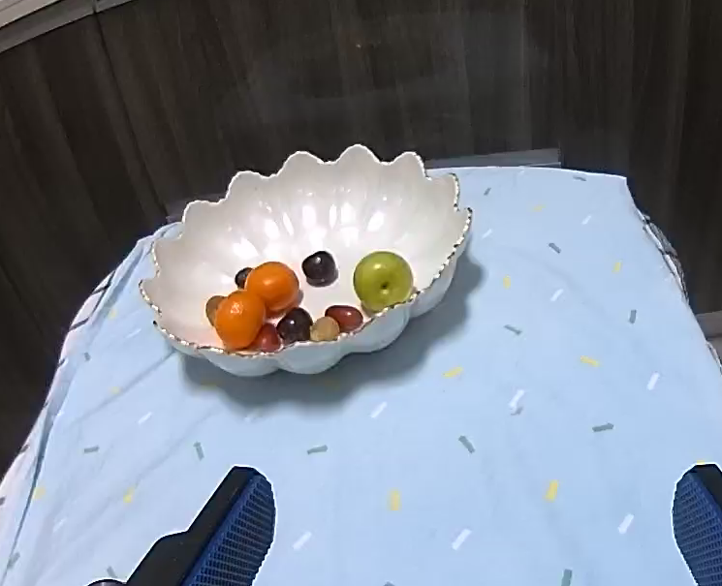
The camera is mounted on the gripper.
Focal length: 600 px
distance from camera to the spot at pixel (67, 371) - 50.2cm
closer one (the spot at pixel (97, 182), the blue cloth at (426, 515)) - The blue cloth at (426, 515)
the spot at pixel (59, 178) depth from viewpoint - 84.8cm
